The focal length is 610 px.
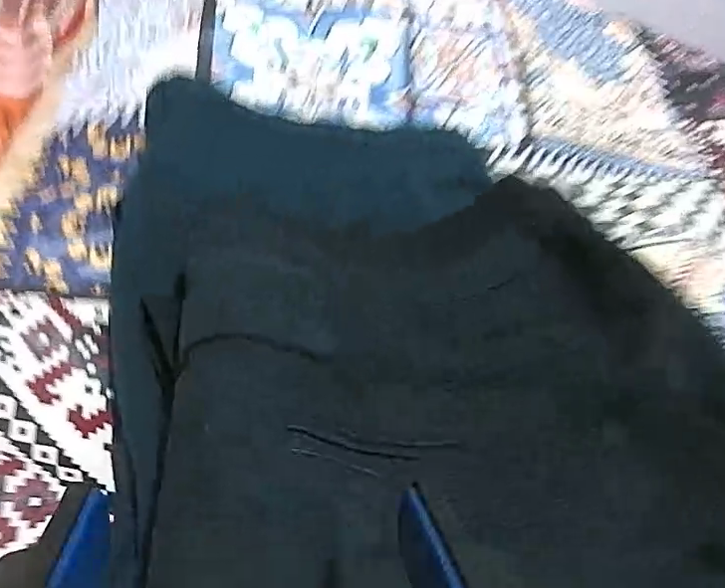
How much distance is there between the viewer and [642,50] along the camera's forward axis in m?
0.509

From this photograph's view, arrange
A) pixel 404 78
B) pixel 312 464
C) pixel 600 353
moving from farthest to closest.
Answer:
pixel 404 78 → pixel 600 353 → pixel 312 464

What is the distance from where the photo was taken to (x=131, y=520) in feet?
0.624

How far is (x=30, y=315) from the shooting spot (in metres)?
0.240

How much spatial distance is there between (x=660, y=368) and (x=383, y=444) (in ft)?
0.346

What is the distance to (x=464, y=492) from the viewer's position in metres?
0.177

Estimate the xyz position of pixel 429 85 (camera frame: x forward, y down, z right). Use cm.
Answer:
(39.0, -13.8, 4.8)

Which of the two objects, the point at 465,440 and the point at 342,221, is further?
the point at 342,221

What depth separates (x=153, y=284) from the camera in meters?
0.237

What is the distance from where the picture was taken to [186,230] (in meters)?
0.246

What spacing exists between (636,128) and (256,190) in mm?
328

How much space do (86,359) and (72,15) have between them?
438 mm

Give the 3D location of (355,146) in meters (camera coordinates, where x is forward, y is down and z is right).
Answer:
(0.308, -0.075, -0.002)

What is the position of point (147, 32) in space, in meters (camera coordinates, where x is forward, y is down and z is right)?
(0.357, -0.174, -0.133)

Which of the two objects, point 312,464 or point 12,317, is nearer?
point 312,464

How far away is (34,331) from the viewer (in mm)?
236

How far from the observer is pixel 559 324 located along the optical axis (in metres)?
0.223

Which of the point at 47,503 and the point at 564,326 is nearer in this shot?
the point at 47,503

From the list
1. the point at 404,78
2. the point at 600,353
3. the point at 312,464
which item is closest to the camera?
the point at 312,464

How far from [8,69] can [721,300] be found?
59.4 centimetres

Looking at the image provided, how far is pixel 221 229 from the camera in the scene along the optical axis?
9.23 inches

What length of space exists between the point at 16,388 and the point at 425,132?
0.808ft

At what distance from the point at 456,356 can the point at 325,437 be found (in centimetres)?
5.9
